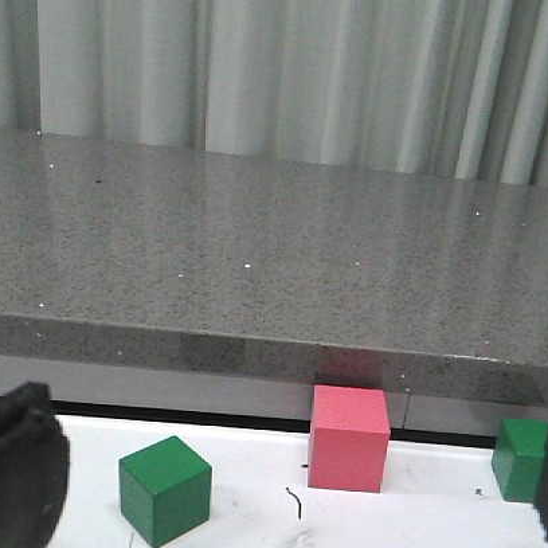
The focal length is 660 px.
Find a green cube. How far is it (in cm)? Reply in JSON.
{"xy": [164, 480], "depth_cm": 45.7}
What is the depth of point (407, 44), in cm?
107.2
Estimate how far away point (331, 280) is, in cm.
68.2
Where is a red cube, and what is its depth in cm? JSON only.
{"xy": [349, 430], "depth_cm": 50.9}
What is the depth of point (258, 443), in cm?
57.7
